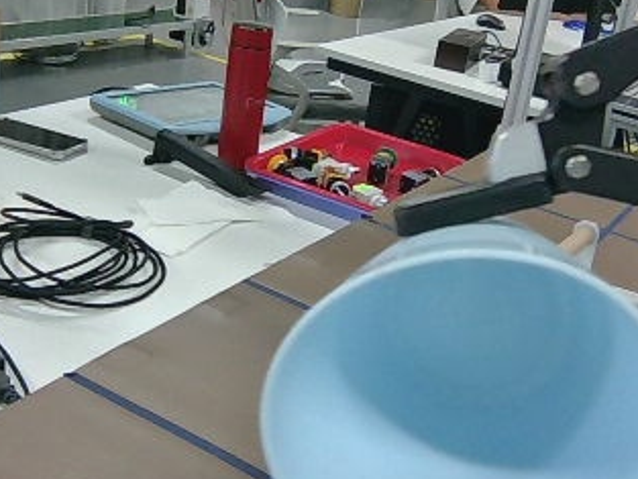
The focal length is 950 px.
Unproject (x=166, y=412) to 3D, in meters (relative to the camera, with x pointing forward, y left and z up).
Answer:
(0.737, 0.117, -0.132)

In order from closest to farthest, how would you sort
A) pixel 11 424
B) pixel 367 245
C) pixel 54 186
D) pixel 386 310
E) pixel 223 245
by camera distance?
pixel 386 310, pixel 11 424, pixel 367 245, pixel 223 245, pixel 54 186

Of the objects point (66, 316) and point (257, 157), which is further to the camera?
point (257, 157)

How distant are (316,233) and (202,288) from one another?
0.765 ft

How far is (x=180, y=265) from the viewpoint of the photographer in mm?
1125

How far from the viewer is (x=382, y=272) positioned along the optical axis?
19.9 cm

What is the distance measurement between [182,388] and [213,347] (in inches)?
2.80

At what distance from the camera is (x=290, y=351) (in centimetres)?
20.2

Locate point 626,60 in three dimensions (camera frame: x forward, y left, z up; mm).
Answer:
(213, -70, 41)

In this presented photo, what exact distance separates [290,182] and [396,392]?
1.105 metres

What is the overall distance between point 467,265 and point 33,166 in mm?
1185

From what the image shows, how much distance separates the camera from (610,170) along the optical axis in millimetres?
215

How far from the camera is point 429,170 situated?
1481 millimetres

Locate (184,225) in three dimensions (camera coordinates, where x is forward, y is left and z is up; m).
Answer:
(1.229, 0.175, 0.019)

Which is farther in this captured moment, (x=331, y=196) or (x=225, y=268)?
(x=331, y=196)

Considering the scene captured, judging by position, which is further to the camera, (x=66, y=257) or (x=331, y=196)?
(x=331, y=196)

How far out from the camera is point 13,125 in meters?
1.445

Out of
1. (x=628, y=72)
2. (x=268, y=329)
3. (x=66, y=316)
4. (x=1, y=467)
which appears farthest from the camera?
(x=66, y=316)

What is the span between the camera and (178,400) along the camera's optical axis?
2.471 feet

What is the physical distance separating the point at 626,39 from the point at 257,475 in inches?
20.98

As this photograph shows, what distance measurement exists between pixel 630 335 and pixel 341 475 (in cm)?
7.2

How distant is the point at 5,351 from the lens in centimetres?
90.1

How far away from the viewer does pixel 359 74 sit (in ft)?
7.443
